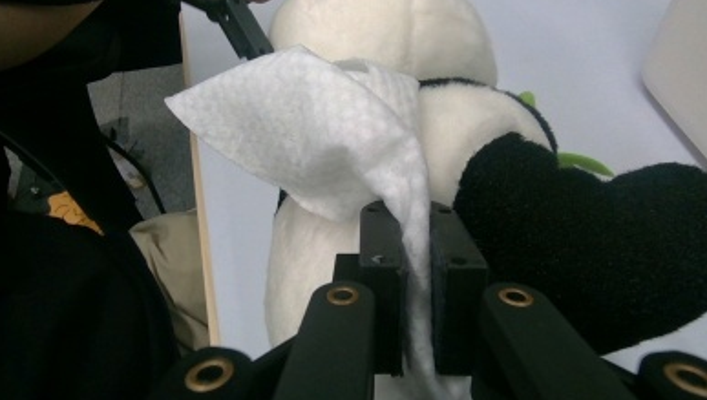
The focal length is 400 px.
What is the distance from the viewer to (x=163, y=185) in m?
1.241

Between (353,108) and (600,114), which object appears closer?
(353,108)

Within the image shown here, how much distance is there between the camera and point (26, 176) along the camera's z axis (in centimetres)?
129.5

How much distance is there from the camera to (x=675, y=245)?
0.105 metres

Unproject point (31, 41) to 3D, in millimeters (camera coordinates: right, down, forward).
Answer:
(-257, -127, 324)

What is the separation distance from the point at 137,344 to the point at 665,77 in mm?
430

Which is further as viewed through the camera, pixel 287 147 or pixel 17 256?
pixel 17 256

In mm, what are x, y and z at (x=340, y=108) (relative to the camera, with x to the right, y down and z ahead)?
(-3, -22, 96)

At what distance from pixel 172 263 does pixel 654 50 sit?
16.83 inches

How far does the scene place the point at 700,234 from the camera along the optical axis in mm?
104

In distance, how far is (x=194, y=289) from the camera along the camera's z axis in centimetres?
36.5

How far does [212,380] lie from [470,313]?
0.153 feet

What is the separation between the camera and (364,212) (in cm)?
10.2

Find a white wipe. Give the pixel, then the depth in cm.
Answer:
(326, 139), 9.8 cm

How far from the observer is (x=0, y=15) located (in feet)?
0.939

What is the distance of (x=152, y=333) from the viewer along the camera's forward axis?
323 mm

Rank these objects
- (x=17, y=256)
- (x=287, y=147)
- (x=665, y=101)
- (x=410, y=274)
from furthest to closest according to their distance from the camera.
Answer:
(x=17, y=256) > (x=665, y=101) > (x=287, y=147) > (x=410, y=274)

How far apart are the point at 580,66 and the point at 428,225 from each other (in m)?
0.303
